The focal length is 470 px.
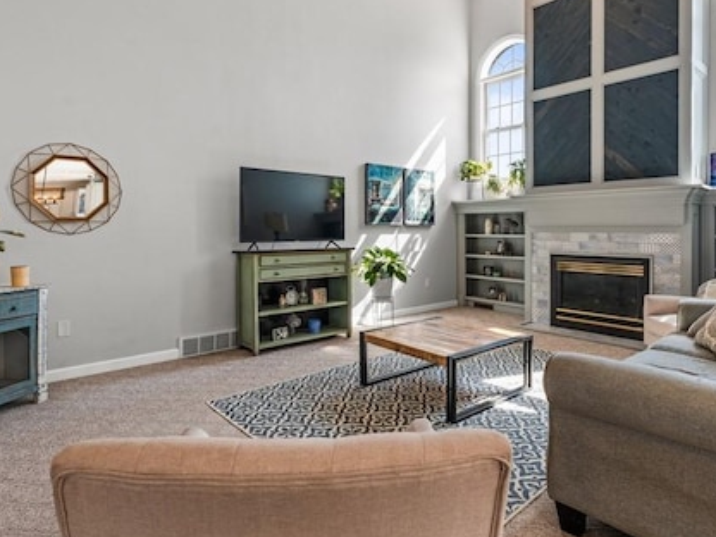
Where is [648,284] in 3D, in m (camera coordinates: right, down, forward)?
(2.81, 0.15, 4.53)

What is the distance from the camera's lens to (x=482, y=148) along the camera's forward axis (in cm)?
672

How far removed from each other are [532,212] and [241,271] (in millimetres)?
3328

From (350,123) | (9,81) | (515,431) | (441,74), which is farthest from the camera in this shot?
(441,74)

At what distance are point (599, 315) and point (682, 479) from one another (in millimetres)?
3729

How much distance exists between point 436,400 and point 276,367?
1419mm

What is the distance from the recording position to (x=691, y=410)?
56.2 inches

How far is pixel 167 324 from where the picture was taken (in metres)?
4.15

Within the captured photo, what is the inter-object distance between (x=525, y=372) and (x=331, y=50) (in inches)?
153

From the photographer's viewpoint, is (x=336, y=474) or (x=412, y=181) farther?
(x=412, y=181)

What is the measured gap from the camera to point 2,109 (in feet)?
10.8

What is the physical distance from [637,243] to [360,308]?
2.97 meters

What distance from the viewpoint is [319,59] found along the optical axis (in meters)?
4.99

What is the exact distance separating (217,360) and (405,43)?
4.40 metres

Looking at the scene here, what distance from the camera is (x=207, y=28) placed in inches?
165

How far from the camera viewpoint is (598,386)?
1636mm

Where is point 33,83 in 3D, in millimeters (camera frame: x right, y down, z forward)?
(-2337, -1343, 3380)

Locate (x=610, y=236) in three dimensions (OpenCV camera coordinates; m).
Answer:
(2.59, -0.34, 4.77)

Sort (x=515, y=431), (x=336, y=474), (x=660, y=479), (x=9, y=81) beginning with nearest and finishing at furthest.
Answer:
(x=336, y=474)
(x=660, y=479)
(x=515, y=431)
(x=9, y=81)

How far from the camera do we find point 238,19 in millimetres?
4376

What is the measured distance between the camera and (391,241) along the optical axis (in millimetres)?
5900

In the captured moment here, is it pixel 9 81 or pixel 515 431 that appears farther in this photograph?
pixel 9 81
